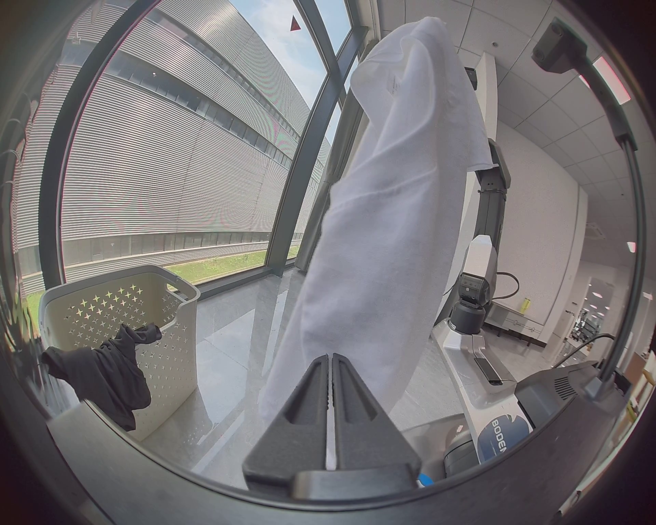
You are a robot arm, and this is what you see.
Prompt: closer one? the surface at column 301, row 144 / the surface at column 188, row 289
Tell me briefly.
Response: Going with the surface at column 188, row 289.

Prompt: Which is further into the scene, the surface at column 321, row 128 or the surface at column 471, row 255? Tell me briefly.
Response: Probably the surface at column 321, row 128.

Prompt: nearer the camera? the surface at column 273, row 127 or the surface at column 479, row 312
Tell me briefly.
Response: The surface at column 479, row 312 is closer.

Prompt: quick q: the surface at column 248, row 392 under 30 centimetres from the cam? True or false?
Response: False.

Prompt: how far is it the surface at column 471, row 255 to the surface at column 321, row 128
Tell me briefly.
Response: I get 155.8 centimetres.

